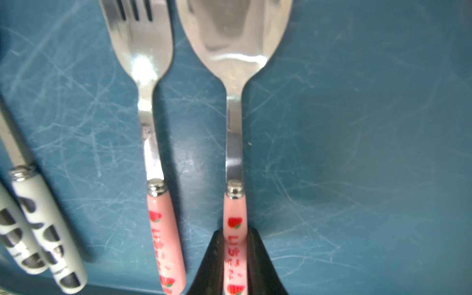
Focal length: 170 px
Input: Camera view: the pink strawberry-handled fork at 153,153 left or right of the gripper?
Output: Left
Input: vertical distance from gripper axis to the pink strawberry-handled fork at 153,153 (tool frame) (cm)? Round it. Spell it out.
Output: Five centimetres up
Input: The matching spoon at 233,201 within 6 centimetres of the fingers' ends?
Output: Yep
